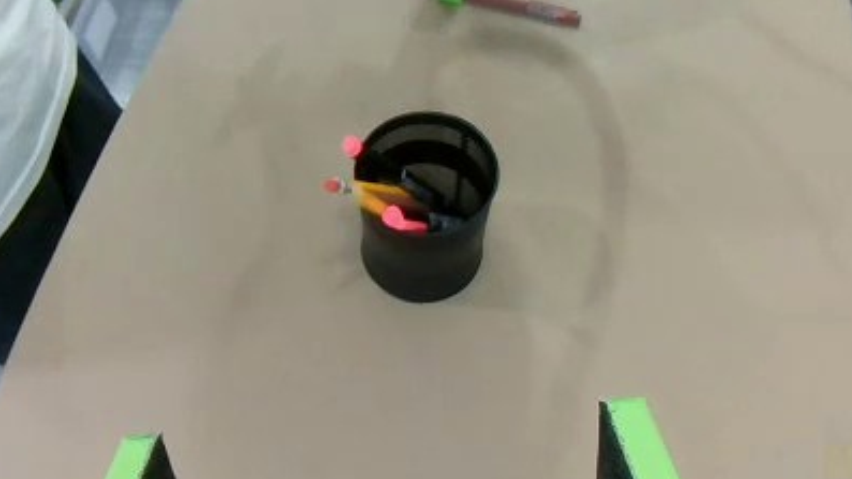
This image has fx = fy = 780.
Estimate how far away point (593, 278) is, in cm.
51.4
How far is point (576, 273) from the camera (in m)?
0.515
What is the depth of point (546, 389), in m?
0.479
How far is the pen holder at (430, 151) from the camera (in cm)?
49.9
